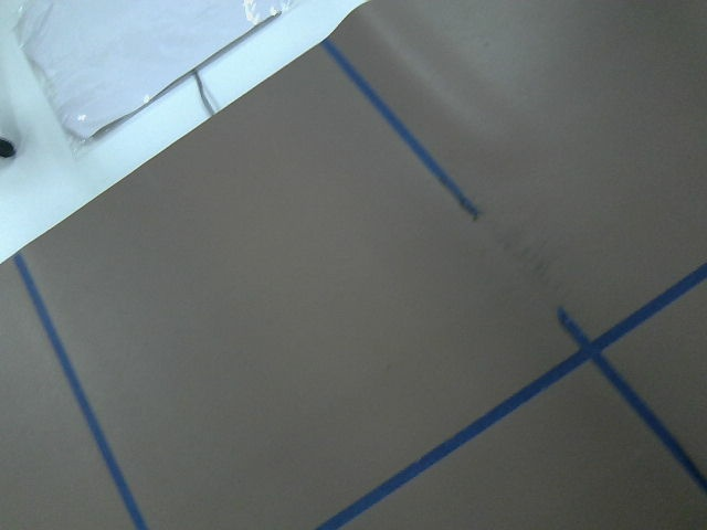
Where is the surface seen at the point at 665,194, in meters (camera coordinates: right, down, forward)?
(0.252, -0.059, 0.415)

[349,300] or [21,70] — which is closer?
[349,300]

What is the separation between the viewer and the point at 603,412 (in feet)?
1.28

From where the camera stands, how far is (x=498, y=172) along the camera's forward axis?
44.4 centimetres

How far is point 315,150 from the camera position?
480 mm

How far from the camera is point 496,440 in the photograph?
0.40 metres

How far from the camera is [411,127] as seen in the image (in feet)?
1.53

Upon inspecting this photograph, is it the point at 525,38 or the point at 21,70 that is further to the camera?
the point at 21,70

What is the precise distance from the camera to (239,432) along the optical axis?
1.433ft

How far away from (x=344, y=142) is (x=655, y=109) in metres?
0.27

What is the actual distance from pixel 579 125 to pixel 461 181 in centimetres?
11.0

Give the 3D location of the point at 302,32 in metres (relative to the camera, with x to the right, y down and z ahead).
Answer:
(-0.053, -0.239, 0.521)

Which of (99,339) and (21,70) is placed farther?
(21,70)

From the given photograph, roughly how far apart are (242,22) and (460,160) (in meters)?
0.31

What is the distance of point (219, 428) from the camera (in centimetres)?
44.0

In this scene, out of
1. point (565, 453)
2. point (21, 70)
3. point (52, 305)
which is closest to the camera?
point (565, 453)

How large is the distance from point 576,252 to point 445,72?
20.1cm

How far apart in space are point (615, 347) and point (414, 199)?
20.0 cm

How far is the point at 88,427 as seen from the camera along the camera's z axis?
0.46 metres

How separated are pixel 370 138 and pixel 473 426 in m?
0.27

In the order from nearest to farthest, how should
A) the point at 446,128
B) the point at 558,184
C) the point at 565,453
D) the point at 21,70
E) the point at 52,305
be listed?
1. the point at 565,453
2. the point at 558,184
3. the point at 446,128
4. the point at 52,305
5. the point at 21,70

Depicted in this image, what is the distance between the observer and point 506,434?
398 mm

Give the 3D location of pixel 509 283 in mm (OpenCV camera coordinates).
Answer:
(128, 13, 422)
